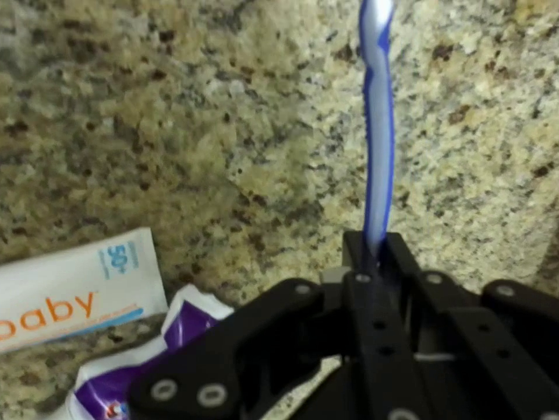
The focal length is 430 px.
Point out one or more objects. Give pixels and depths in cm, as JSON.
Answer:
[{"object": "slim blue-and-white plastic toothbrush", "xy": [379, 135], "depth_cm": 13.8}]

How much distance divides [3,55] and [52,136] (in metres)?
0.03

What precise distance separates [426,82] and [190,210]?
0.428 ft

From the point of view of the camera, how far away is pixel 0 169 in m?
0.18

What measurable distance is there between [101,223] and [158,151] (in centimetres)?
4.5

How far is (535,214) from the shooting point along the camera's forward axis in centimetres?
28.0

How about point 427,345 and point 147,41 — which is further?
point 147,41

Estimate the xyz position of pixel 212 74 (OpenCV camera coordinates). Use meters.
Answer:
(-0.027, -0.056, 0.178)

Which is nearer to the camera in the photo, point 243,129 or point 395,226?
point 243,129

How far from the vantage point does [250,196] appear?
8.47 inches

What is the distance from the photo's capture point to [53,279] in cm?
18.9

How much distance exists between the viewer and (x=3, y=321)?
186 millimetres

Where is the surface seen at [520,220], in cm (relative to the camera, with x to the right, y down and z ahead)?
(16.1, 0.7, 27.9)

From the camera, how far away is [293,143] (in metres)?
0.20

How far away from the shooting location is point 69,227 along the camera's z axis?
0.651 feet

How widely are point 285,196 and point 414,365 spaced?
14.5cm

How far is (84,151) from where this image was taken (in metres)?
0.18

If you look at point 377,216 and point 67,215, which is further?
point 67,215
